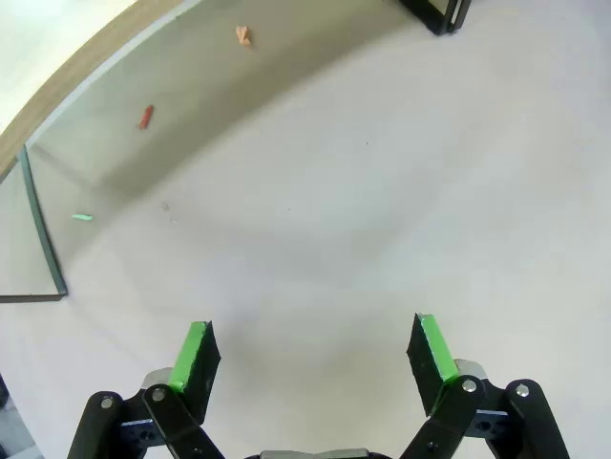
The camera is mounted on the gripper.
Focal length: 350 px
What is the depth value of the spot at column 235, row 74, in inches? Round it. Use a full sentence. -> The spot at column 235, row 74 appears at a camera distance of 10 in.
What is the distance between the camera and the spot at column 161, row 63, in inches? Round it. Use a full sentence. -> The spot at column 161, row 63 appears at a camera distance of 11 in.
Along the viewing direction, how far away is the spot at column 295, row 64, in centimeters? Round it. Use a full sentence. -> In camera coordinates, the spot at column 295, row 64 has a depth of 25 cm.
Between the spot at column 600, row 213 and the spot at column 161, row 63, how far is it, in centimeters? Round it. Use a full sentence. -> The straight-line distance between the spot at column 161, row 63 and the spot at column 600, row 213 is 40 cm.
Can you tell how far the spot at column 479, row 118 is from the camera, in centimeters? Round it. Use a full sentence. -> The depth of the spot at column 479, row 118 is 23 cm.
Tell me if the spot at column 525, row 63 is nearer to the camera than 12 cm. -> no
